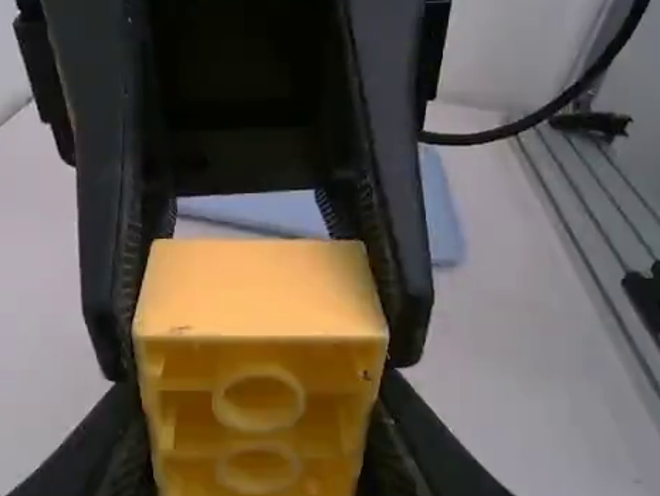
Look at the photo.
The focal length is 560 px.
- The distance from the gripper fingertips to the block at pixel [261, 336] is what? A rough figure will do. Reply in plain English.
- My estimate: 3 cm.
